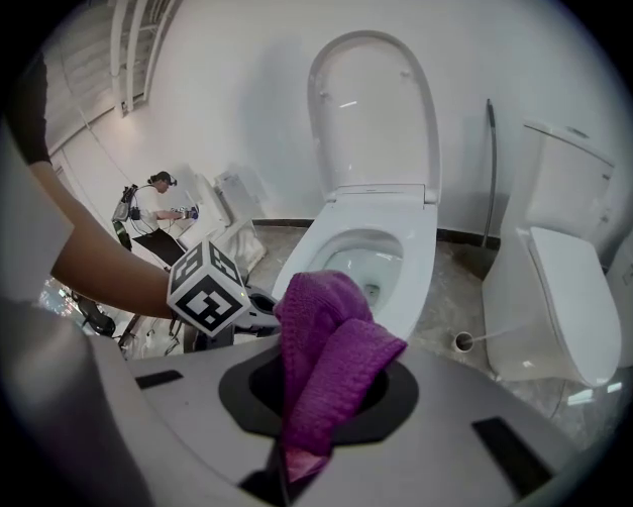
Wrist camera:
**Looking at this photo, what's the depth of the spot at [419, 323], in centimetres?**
around 58 cm

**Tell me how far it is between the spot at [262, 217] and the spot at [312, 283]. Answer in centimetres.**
around 183 cm

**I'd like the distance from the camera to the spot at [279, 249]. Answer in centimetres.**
around 136 cm

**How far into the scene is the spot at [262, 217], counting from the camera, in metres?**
around 1.76 m

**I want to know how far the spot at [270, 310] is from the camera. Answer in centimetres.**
around 25 cm

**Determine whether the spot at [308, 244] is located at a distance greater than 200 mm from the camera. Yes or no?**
yes

